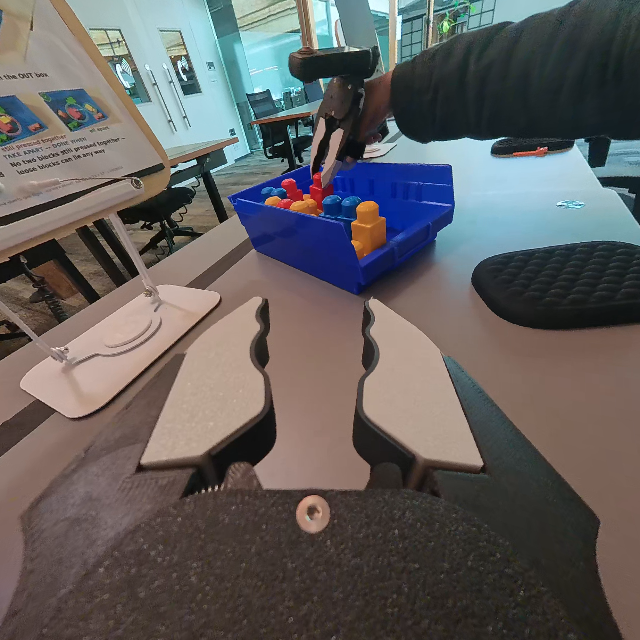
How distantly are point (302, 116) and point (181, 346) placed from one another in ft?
10.047

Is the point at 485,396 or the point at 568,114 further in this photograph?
the point at 568,114

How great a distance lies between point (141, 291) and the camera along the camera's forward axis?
19.19 inches

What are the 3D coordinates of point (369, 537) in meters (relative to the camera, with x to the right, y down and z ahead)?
(0.008, 0.036, 0.046)

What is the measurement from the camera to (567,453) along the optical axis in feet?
0.619

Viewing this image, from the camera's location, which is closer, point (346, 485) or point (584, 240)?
point (346, 485)

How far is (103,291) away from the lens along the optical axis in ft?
7.061

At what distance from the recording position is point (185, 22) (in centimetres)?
452.1

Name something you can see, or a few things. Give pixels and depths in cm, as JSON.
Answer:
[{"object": "counter", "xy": [525, 402], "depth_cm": 22.0}, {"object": "bin", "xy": [309, 248], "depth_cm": 37.9}]

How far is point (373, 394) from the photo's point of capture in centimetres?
7.7

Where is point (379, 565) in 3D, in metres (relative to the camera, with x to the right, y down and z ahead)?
(0.009, 0.038, 0.043)

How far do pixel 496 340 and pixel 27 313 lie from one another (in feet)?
9.864

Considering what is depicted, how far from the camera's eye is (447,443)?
66 mm

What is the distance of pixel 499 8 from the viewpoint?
4.990 metres

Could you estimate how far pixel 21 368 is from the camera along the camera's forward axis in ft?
1.214

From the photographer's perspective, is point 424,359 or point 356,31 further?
point 356,31

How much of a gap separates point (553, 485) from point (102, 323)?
0.518 metres

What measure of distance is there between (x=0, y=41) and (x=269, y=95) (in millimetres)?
4024
